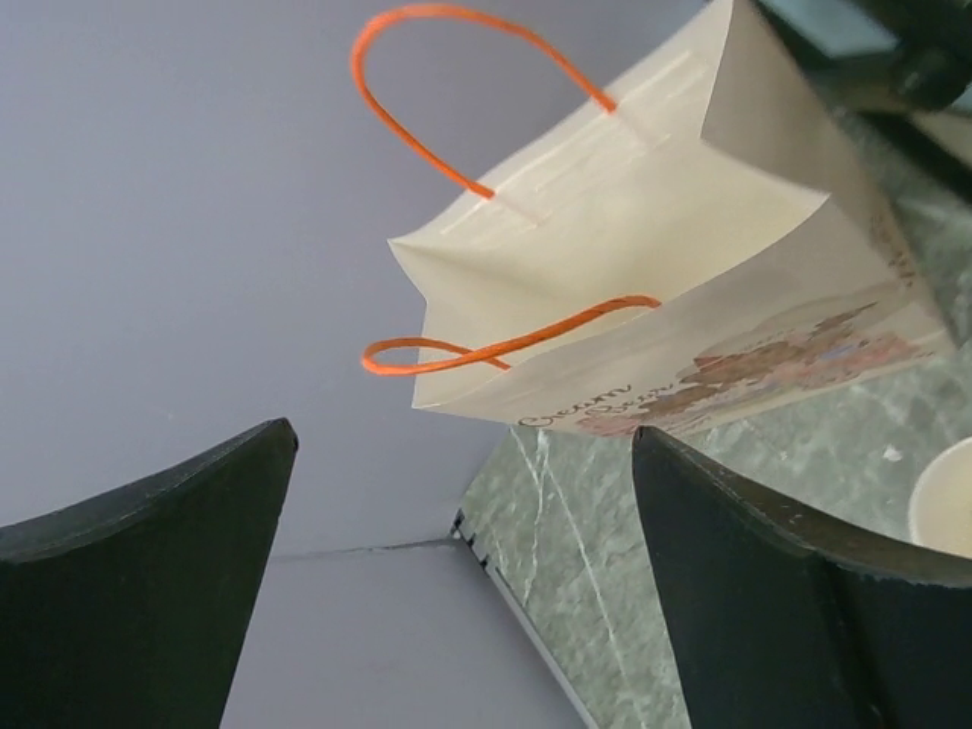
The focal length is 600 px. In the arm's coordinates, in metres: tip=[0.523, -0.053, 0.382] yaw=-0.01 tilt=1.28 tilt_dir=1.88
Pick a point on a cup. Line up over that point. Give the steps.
Cup: pixel (939, 508)
Going straight down, the gripper lands at: (869, 496)
Offset right in the image ≈ 0.052 m
Offset up in the image ≈ -0.010 m
Image right, in the arm's axes = (cos(yaw), sin(yaw)) = (cos(-0.01), sin(-0.01)) = (1.000, -0.010)
Image up, in the arm's axes = (-sin(yaw), cos(yaw)) = (0.010, 1.000)
Move = offset right * image right + offset up * image up = 0.052 * (1.000, -0.010) + (-0.010) * (0.010, 1.000) = (0.052, -0.011) m
Goal = tip + move = (0.523, -0.053) + (0.052, -0.011) = (0.575, -0.064) m
Distance to move = sqrt(0.052^2 + (-0.011)^2) = 0.053 m
Lined up before moving (within 0.02 m)? 0.053 >= 0.02, so no
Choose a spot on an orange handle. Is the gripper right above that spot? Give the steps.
Orange handle: pixel (366, 41)
Going straight down, the gripper lands at: (869, 496)
Offset right in the image ≈ -0.140 m
Offset up in the image ≈ 0.249 m
Image right, in the arm's axes = (cos(yaw), sin(yaw)) = (cos(-0.01), sin(-0.01)) = (1.000, -0.010)
Image up, in the arm's axes = (-sin(yaw), cos(yaw)) = (0.010, 1.000)
Move = offset right * image right + offset up * image up = -0.140 * (1.000, -0.010) + 0.249 * (0.010, 1.000) = (-0.138, 0.250) m
Goal = tip + move = (0.523, -0.053) + (-0.138, 0.250) = (0.385, 0.197) m
Distance to move = sqrt((-0.138)^2 + 0.250^2) = 0.286 m
Lined up (within 0.02 m)? 0.286 >= 0.02, so no
